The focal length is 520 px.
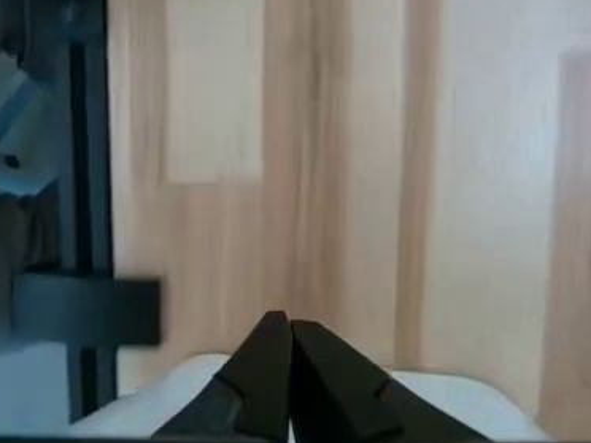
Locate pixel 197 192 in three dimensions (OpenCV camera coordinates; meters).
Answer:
(-0.033, -0.010, 0.172)

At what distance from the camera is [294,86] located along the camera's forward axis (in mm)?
165

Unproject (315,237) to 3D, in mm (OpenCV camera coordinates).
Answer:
(6, 5, 168)

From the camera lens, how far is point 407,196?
0.163m

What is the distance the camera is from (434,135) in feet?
0.528

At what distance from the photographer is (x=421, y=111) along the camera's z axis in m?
0.161

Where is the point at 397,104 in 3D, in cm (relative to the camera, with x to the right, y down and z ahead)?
(3.0, -3.5, 16.2)

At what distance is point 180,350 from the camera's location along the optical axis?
0.580 ft

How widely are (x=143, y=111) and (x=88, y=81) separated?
0.075ft

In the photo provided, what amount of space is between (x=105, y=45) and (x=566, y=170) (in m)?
0.150

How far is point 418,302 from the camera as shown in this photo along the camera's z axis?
0.165 meters

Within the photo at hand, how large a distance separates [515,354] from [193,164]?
0.386 ft

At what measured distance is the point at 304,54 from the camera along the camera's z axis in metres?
0.164

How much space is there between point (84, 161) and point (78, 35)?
4.2cm

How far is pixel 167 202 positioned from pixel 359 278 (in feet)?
0.226

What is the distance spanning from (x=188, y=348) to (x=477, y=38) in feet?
0.438

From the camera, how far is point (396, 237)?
16.4 centimetres

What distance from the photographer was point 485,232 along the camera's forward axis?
0.161m
